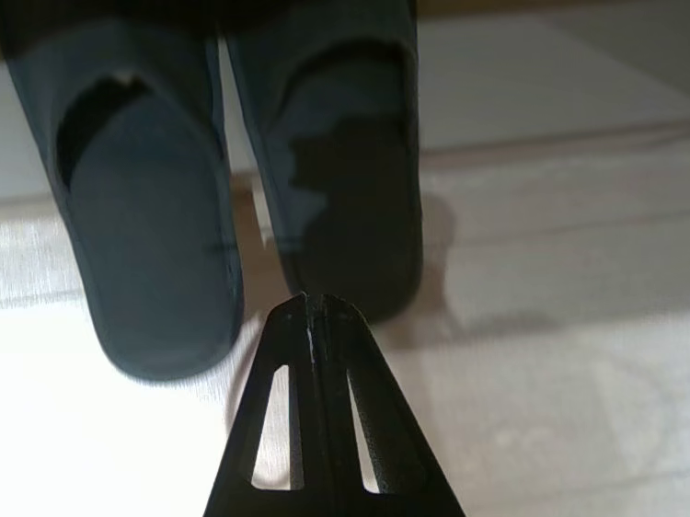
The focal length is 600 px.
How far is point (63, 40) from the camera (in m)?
0.283
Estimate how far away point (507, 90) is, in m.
0.357
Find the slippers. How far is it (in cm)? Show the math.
Location: (148, 231)
Opposite edges: (54, 194), (228, 176)
Span in the image = sqrt((228 - 54)^2 + (194 - 176)^2) = 175 px
True span: about 9.7 cm
Distance from the camera = focal length * true span / span in the image = 600 * 9.7 / 175 = 33.3 cm
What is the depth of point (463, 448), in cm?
45.4
